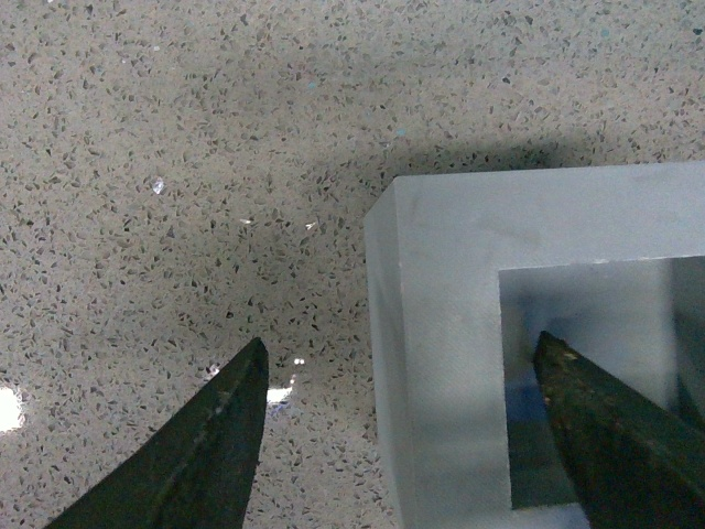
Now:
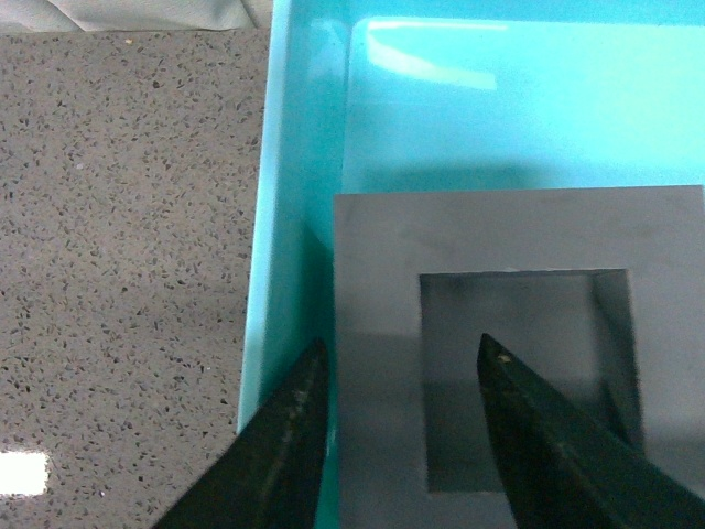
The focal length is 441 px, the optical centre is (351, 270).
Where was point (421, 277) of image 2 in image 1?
moved
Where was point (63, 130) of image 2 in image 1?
out of view
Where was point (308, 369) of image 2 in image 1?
on the gripper
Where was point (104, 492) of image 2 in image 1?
out of view
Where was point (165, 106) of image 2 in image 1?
out of view
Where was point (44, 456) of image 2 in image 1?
out of view
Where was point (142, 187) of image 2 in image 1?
out of view
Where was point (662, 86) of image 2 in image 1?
out of view
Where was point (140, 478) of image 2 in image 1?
out of view
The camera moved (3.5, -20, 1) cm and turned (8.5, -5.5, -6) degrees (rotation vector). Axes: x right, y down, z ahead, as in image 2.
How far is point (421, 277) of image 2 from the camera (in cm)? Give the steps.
Match in image 1: it moved, so can't triangulate
Estimated depth ≈ 10.4 cm
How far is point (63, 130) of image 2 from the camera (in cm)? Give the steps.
Match in image 1: out of view, so can't triangulate
Estimated depth ≈ 20.2 cm
